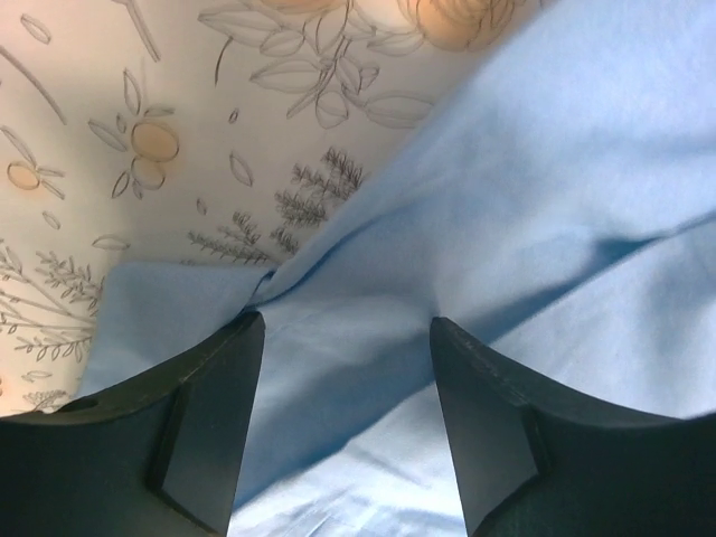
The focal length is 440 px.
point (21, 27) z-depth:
105 millimeters
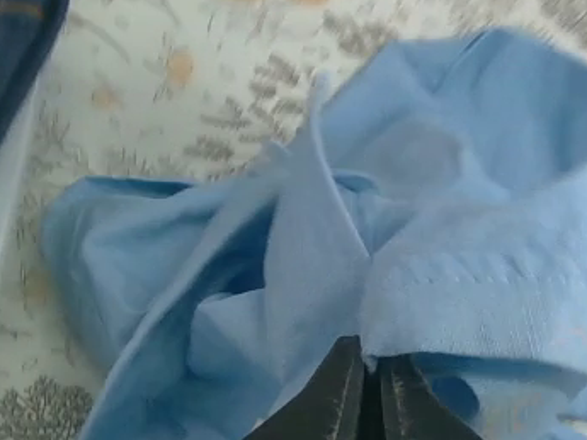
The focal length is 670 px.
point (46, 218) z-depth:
326 millimeters
